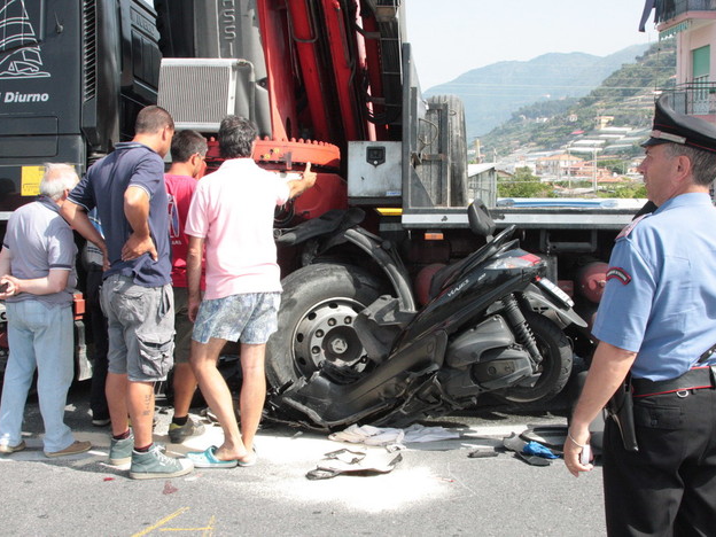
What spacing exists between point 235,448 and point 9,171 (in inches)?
104

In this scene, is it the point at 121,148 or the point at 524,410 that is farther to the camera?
the point at 524,410

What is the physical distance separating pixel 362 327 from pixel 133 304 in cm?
152

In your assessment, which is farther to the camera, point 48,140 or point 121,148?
point 48,140

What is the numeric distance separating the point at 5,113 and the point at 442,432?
12.2 ft

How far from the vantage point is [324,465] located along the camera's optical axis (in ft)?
14.9

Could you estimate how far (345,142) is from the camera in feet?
21.5

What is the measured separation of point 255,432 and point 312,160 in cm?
207

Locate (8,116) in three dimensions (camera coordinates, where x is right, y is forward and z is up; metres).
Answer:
(-2.44, 5.68, 1.06)

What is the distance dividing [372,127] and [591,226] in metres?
2.12

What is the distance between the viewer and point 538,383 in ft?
17.0

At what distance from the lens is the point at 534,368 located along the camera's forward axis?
4.86m

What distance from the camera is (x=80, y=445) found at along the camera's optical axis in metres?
4.95

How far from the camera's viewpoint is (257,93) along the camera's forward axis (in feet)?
18.8

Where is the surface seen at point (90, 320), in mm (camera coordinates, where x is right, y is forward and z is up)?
(-1881, 5702, -367)

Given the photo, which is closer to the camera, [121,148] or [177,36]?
[121,148]

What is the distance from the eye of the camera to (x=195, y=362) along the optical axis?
4524mm

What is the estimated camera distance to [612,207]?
5592mm

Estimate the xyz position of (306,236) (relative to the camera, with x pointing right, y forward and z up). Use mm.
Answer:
(-358, 5673, 222)

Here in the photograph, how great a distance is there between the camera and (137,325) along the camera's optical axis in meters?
4.42

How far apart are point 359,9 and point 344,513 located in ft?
11.9
